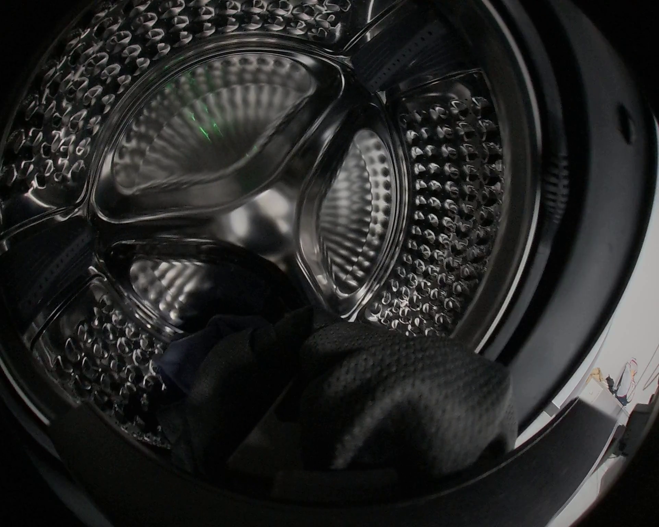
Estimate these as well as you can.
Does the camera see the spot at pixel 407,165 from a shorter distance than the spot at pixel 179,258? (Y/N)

N

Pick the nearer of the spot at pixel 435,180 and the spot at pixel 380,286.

spot at pixel 435,180

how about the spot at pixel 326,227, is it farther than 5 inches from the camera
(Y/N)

Y

